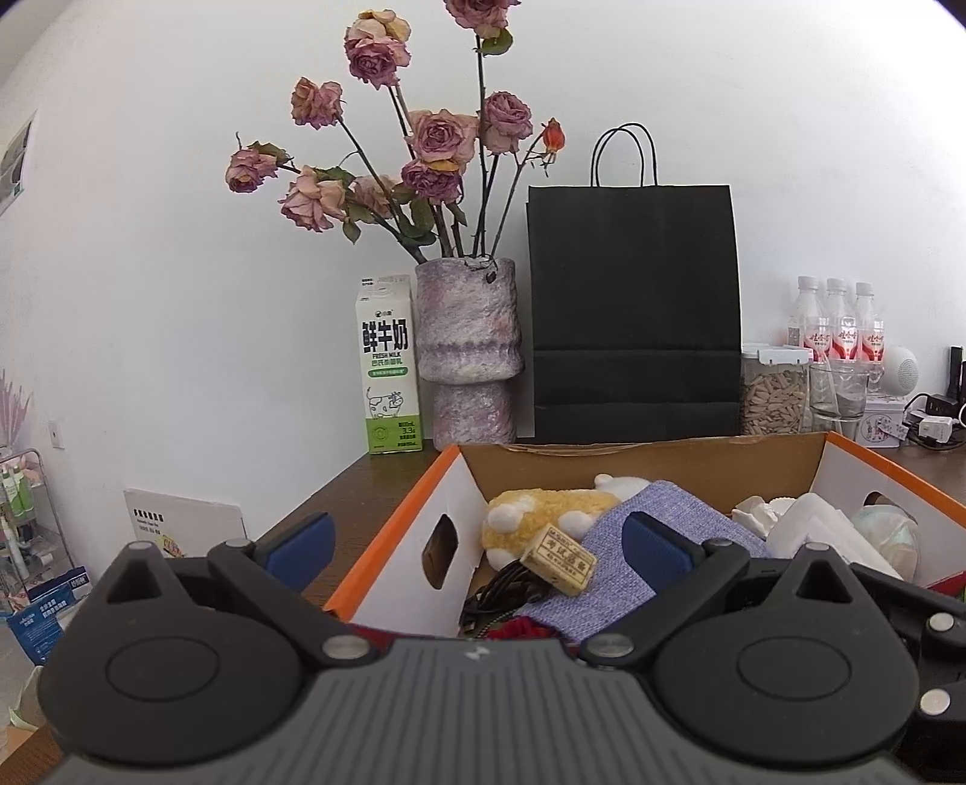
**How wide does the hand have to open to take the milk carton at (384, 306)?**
about 7.0 centimetres

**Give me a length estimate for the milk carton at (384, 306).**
about 23.3 centimetres

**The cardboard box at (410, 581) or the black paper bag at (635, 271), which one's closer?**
the cardboard box

